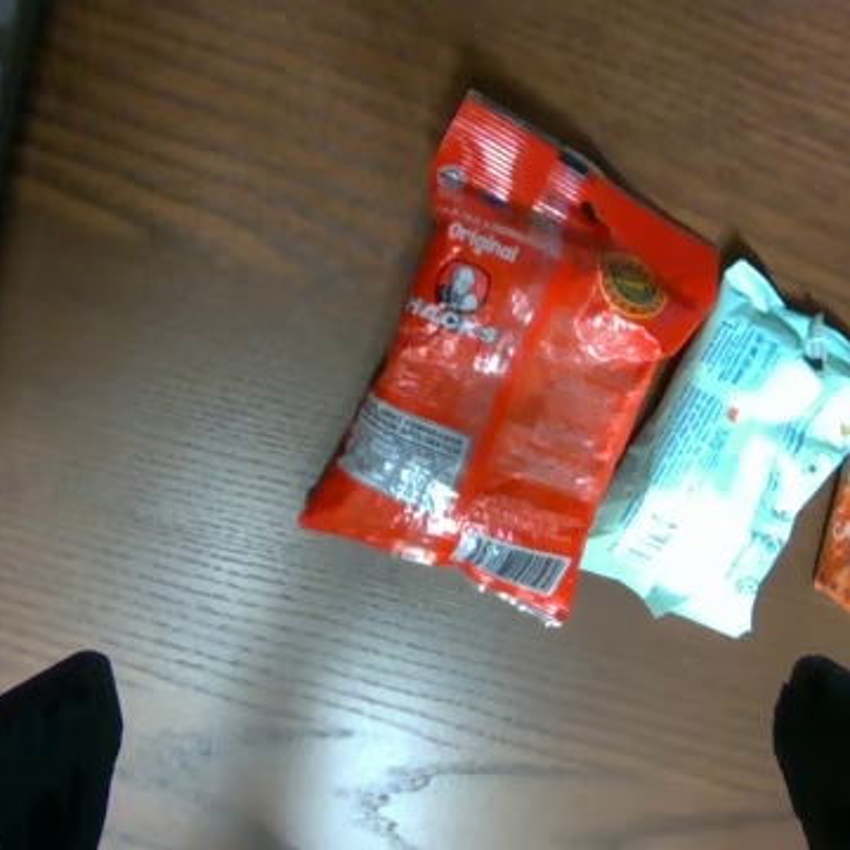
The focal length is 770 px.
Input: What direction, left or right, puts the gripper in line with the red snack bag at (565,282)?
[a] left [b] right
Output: [b] right
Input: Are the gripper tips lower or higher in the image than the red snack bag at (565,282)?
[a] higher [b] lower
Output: [b] lower
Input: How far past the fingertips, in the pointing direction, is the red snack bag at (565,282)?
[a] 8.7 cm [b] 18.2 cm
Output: [b] 18.2 cm
